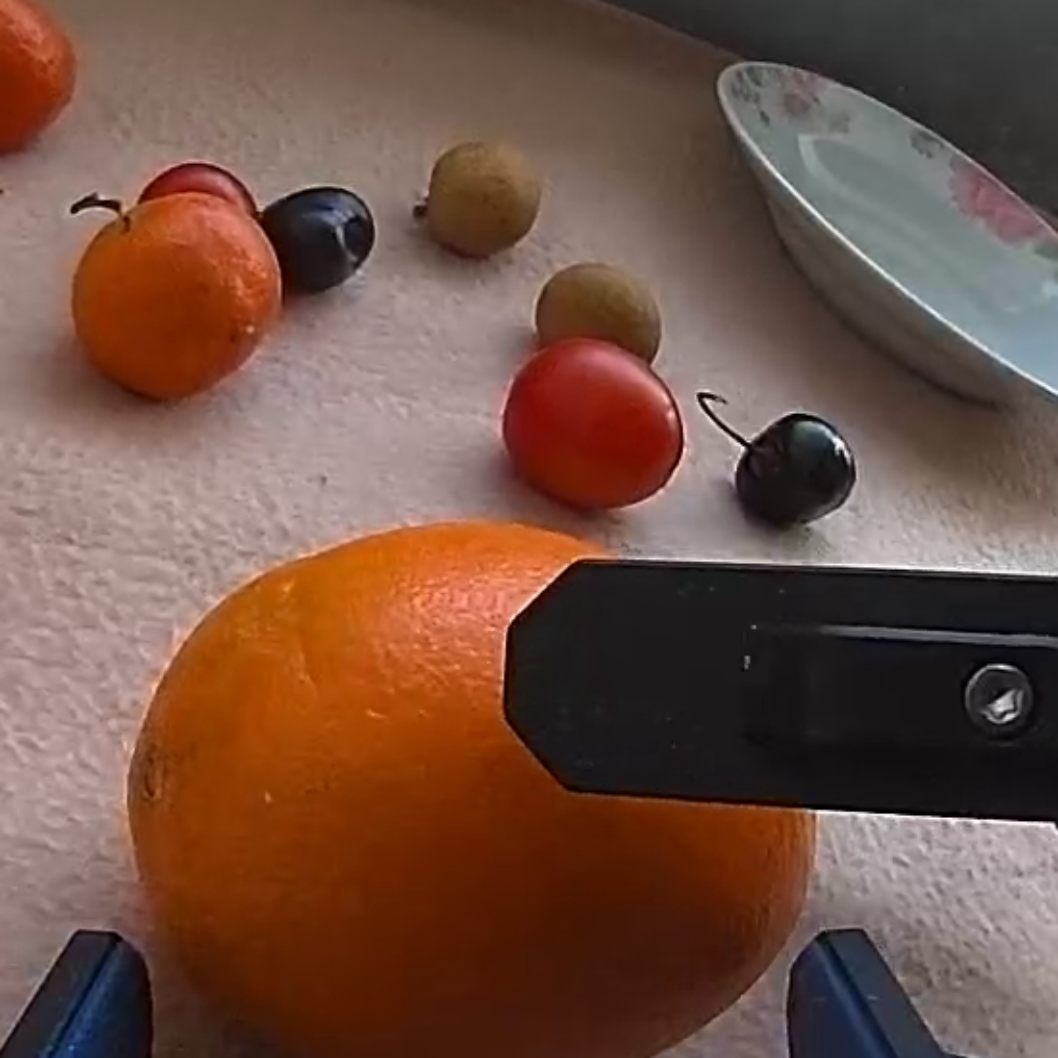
Q1. Which half of the photo would you search to find the dark cherry located at column 318, row 227, left or right?
(a) right (b) left
A1. (b)

Q2. If the camera faces along -z, as in OpenGL, which would have the smaller z coordinate, the orange located at column 360, row 860 or the dark cherry located at column 318, row 227?
(a) the dark cherry (b) the orange
A2. (a)

Q3. If someone who confuses left with right were asked to point at the object on the right here, which would they point at, the dark cherry located at column 318, row 227 or the cherry tomato located at column 595, row 426?
(a) the cherry tomato (b) the dark cherry
A3. (b)

Q4. A tray lid slides in from the camera's right side. Which is hidden first: the orange located at column 360, row 860 or the cherry tomato located at column 595, row 426?
(a) the orange (b) the cherry tomato
A4. (b)

Q5. If a sonar at the camera pinged, whose echo would come back first, the orange located at column 360, row 860 or the dark cherry located at column 318, row 227?
(a) the orange (b) the dark cherry
A5. (a)

Q6. If the robot collected items in top-down order as shown in the photo, which of the cherry tomato located at column 595, row 426 or the dark cherry located at column 318, row 227 would be collected earlier?
(a) the cherry tomato (b) the dark cherry
A6. (b)

